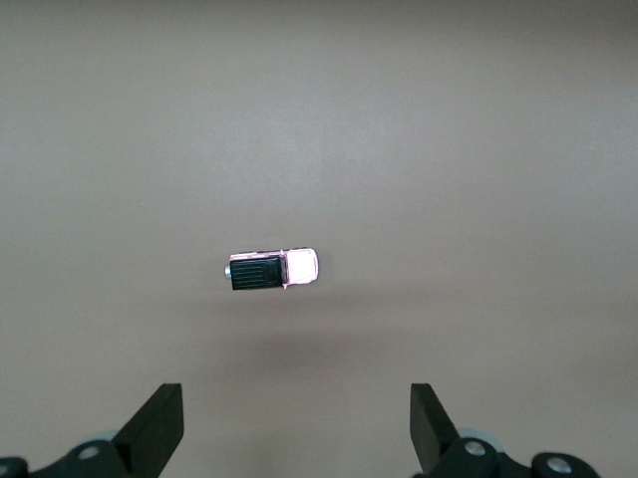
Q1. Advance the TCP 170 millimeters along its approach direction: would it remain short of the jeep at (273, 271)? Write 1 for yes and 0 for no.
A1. 1

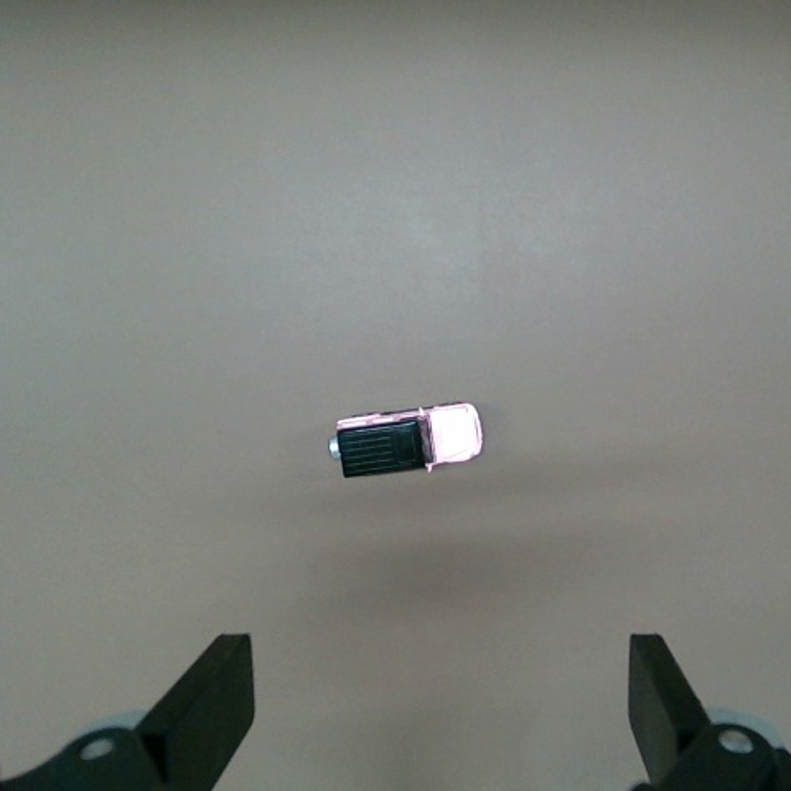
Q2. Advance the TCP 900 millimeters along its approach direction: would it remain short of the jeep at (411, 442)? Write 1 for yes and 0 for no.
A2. 0

